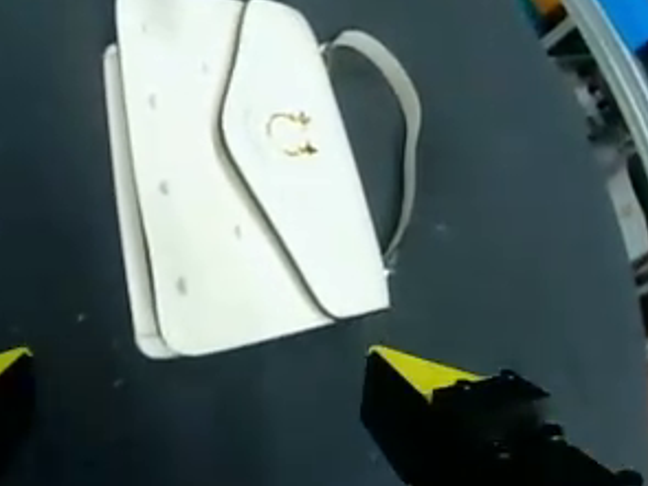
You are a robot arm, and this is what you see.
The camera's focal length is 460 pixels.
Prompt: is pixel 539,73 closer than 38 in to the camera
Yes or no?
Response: yes

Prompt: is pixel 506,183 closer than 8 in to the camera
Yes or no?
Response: no

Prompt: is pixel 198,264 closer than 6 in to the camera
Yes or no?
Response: no

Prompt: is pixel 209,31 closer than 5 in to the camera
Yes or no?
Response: no

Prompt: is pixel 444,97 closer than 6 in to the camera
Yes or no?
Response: no

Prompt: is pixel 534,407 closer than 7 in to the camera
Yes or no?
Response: yes

